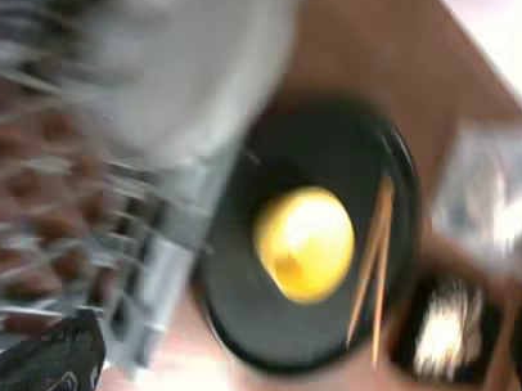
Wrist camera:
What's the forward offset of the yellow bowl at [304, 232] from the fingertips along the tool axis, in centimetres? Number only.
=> 34.6
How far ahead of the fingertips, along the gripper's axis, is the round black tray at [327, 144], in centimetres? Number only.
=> 42.2
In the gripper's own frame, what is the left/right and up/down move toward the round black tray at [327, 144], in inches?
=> 0.9 to the right, then 4.6 down
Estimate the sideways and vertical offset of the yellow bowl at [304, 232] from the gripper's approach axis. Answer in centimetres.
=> 0.7 to the left, then 19.8 down
